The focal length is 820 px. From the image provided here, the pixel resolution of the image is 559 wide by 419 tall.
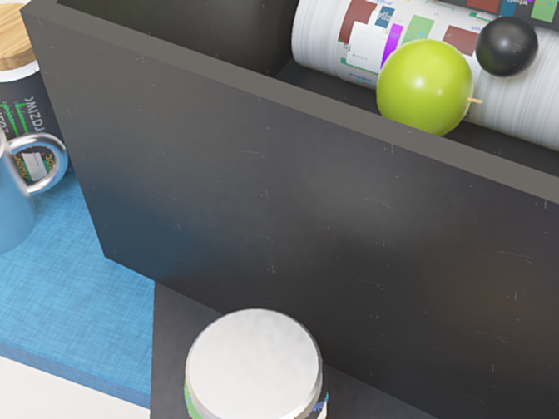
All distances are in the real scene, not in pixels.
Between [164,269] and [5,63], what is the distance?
0.179 meters

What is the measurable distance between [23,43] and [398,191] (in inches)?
12.31

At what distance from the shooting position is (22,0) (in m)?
1.882

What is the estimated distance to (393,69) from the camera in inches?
22.38

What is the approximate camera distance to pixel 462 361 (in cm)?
44.7

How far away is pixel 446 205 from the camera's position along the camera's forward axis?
0.365m

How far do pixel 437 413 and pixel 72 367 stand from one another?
0.786 ft

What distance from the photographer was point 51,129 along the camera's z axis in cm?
60.9

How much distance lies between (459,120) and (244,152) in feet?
0.729

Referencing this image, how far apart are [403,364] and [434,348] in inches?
1.41

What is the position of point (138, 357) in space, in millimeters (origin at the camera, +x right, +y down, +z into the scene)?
(-94, 99, 544)

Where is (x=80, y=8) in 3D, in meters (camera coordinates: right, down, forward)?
(-0.111, -0.112, 0.453)

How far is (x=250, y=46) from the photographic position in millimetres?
653

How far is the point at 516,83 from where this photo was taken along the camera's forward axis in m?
0.594

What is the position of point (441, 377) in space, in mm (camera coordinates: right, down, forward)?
(93, 96, 471)

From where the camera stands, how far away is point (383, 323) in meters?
0.463

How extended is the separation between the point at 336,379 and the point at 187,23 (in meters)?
0.259

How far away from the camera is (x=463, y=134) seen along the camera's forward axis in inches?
25.97
